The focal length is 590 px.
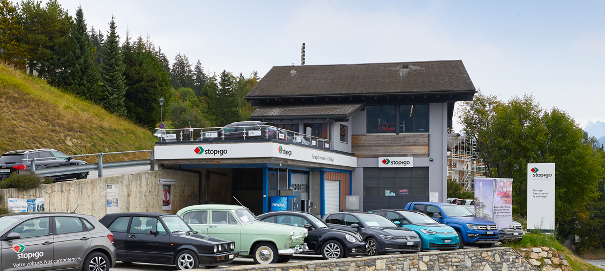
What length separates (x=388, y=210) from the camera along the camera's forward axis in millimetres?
22345

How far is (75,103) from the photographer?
4547 centimetres

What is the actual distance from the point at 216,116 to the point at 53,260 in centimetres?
6802

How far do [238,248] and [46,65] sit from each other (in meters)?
42.9

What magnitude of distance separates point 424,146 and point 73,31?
3351 centimetres

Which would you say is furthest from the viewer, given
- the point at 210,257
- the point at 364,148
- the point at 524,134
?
the point at 524,134

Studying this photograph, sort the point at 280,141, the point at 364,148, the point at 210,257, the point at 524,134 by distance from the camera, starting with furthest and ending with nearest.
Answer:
1. the point at 524,134
2. the point at 364,148
3. the point at 280,141
4. the point at 210,257

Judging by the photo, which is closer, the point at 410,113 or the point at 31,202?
the point at 31,202

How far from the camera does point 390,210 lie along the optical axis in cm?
2232

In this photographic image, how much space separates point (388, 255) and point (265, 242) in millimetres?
4428

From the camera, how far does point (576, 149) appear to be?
53859mm

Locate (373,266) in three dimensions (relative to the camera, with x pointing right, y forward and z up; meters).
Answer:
(2.09, 17.51, -3.90)

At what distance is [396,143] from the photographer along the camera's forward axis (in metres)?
34.8

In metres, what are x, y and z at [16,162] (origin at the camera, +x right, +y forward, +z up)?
(-11.42, 22.80, -1.07)

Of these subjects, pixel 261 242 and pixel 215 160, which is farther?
pixel 215 160

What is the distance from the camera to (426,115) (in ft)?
115

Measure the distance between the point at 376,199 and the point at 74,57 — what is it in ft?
104

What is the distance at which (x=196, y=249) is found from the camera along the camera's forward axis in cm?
1393

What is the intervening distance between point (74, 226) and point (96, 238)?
1.74 ft

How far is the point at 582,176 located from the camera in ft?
174

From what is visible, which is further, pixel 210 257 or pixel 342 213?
pixel 342 213

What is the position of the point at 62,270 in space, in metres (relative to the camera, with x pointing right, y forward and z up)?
(-4.94, 11.80, -2.79)

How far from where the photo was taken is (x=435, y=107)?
114 feet
